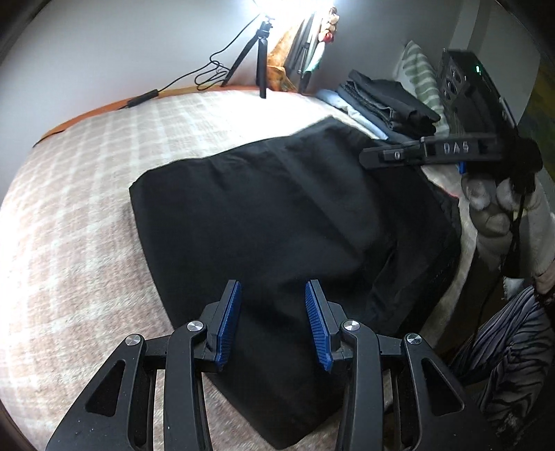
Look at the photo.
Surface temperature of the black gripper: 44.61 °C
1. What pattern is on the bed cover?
A pale checked pattern
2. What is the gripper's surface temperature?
44.61 °C
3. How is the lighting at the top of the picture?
A very bright light is overexposed near the top centre.
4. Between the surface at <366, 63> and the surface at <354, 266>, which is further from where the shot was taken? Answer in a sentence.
The surface at <366, 63> is the farther one.
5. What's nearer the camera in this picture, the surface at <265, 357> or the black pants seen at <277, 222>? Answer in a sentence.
The surface at <265, 357> is the nearer one.
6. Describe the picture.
A black gripper is in front of a dark garment spread on a bed, with another robotic arm at the right and a small tripod and folded clothes behind.
